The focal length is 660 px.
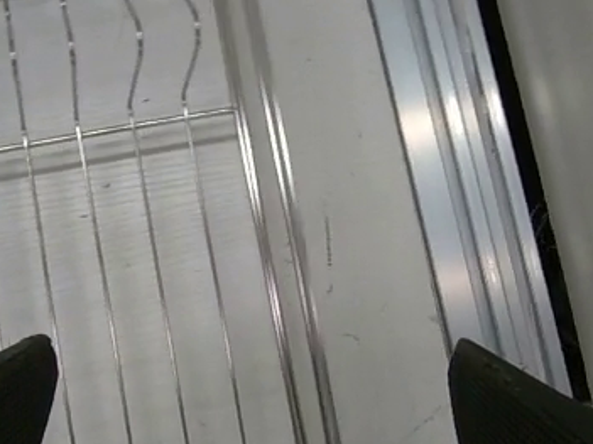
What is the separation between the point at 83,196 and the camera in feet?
1.252

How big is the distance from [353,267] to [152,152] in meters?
0.135

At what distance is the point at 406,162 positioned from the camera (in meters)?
0.406

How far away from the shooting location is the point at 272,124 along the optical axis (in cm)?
39.7

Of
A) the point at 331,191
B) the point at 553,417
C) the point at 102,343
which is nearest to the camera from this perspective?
the point at 553,417

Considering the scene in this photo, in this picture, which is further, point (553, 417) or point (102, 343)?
point (102, 343)

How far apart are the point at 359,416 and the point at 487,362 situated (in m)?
0.260

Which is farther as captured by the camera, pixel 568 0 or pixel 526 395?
pixel 568 0

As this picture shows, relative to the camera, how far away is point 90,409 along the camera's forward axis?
0.362 metres

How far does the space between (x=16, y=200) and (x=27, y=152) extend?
2.8 centimetres

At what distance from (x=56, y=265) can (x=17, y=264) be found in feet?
0.073

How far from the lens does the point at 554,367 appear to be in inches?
16.48

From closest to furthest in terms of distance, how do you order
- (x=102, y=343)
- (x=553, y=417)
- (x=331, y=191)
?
(x=553, y=417)
(x=102, y=343)
(x=331, y=191)

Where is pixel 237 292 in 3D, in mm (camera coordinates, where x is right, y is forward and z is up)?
(-34, 378, -41)

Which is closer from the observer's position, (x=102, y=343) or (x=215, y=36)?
(x=102, y=343)

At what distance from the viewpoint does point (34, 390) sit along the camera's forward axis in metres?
0.132

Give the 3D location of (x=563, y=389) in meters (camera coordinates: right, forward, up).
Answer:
(0.170, 0.415, -0.106)

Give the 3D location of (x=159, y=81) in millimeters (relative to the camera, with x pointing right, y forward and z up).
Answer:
(-81, 395, 82)

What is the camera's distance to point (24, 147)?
38.4 cm

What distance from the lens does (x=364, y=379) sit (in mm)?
375

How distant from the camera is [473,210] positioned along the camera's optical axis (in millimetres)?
428

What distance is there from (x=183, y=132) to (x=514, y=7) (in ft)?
0.764

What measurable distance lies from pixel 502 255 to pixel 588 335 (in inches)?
2.92
